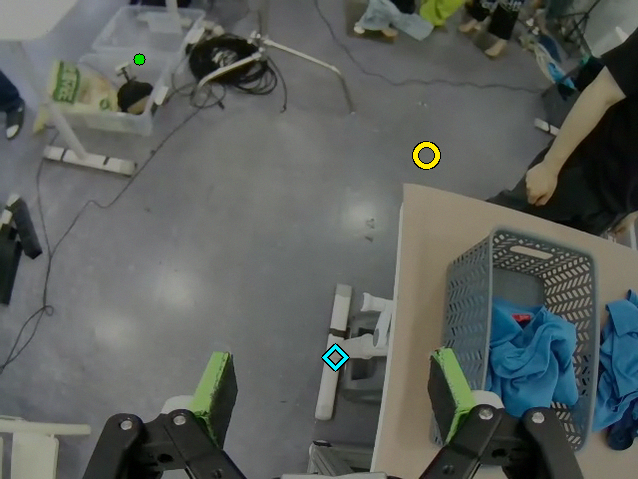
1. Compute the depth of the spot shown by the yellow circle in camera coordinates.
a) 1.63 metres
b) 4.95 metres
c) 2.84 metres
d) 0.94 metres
a) 1.63 metres
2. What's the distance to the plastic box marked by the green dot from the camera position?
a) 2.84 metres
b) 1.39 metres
b) 1.39 metres
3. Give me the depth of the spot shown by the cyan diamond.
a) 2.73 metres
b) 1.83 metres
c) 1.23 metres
c) 1.23 metres
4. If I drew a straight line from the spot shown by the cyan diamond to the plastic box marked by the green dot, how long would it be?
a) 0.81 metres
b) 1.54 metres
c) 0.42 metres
b) 1.54 metres
